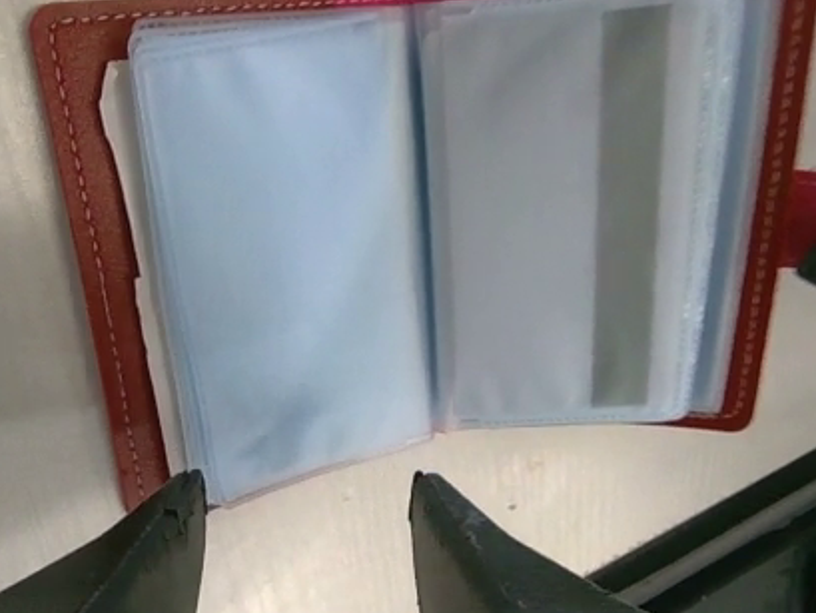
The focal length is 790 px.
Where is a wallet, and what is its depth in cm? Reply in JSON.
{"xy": [382, 216], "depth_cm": 16.5}
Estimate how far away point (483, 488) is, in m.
0.22
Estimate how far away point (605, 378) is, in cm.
18.1
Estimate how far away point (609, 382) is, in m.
0.18
